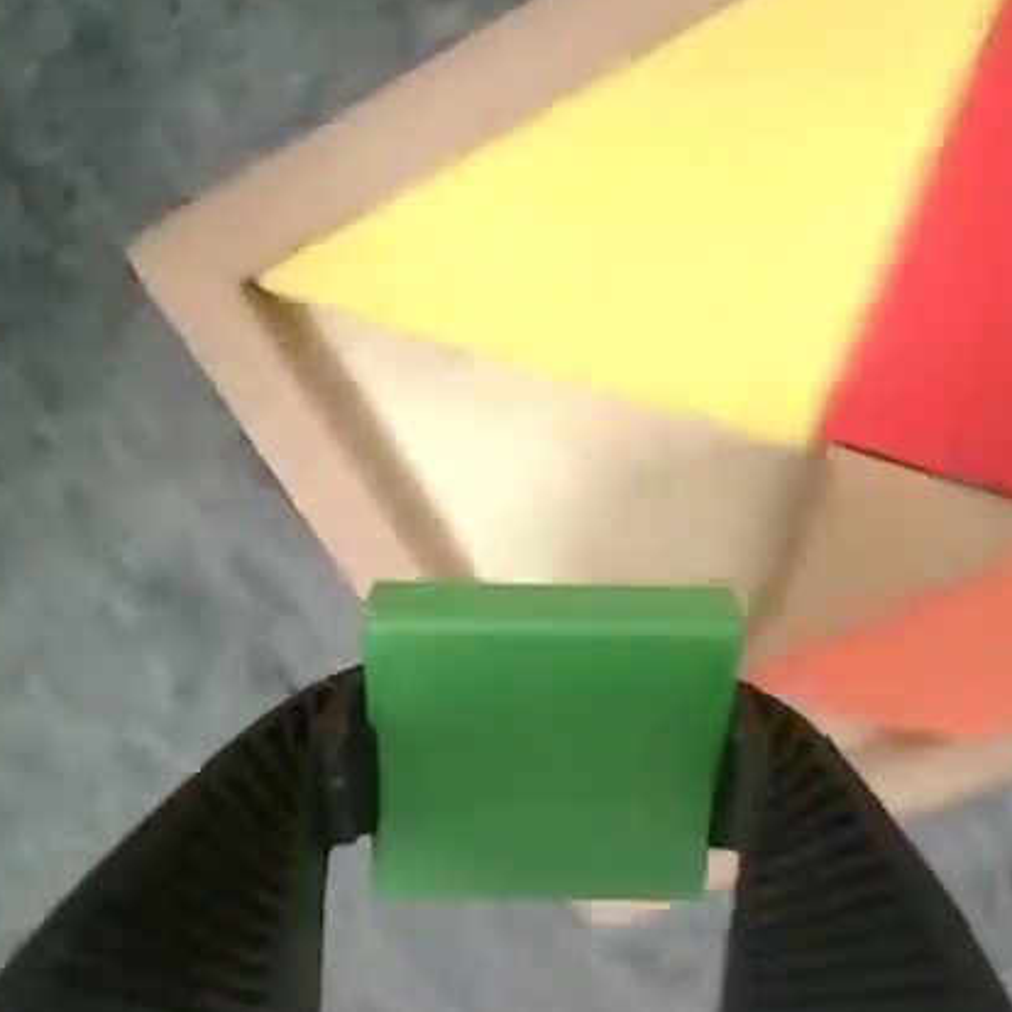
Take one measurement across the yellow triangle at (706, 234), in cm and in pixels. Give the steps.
True span ≈ 4.8 cm
Opposite edges: (615, 73), (815, 426)
Span in pixels = √((815 - 615)² + (426 - 73)²) = 406 px
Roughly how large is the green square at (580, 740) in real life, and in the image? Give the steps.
True span ≈ 3.8 cm
Opposite edges: (377, 740), (724, 740)
Span in pixels = 724 - 377 = 347 px
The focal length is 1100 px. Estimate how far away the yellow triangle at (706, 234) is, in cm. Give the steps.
Depth = focal length · true span / span in pixels = 1100 · 4.8 / 406 = 13.0 cm
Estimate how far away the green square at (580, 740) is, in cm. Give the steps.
Depth = focal length · true span / span in pixels = 1100 · 3.8 / 347 = 12.0 cm
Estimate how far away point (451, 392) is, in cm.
14.4
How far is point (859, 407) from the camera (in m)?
0.14
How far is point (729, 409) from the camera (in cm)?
13.6
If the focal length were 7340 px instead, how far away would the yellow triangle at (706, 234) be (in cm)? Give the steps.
Depth = focal length · true span / span in pixels = 7340 · 4.8 / 406 = 86.8 cm
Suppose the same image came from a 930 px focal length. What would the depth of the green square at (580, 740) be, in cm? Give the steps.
Depth = focal length · true span / span in pixels = 930 · 3.8 / 347 = 10.2 cm
